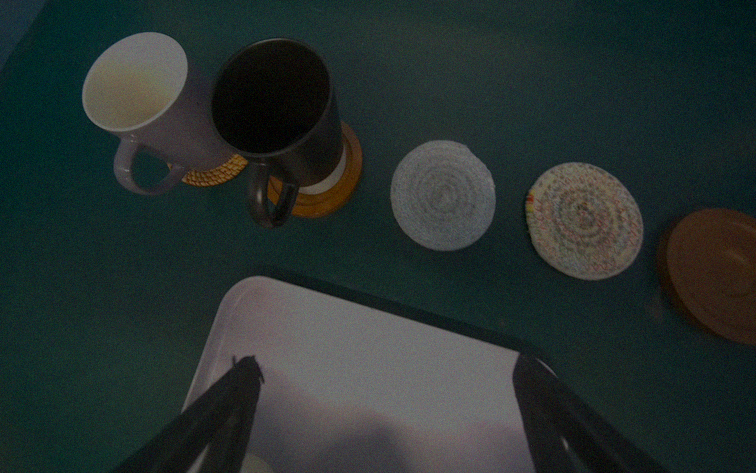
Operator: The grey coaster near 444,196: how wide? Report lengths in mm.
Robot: 108 mm.
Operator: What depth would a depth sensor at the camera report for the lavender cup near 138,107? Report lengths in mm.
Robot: 233 mm.
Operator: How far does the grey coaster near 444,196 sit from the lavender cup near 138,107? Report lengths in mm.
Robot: 288 mm.
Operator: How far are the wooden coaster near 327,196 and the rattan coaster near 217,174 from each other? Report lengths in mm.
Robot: 126 mm.
